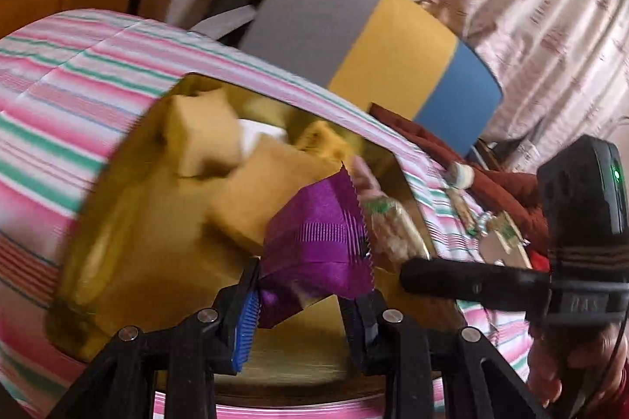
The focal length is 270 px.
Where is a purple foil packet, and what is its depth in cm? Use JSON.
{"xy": [318, 242], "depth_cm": 9.3}
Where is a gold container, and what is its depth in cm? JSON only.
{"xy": [87, 273], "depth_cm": 11.7}
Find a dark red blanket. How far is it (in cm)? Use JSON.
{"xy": [492, 185], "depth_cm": 54.0}
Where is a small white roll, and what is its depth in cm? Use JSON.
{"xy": [458, 175], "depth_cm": 49.5}
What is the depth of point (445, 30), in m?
0.845
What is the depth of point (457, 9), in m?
0.829
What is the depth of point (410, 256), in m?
0.131
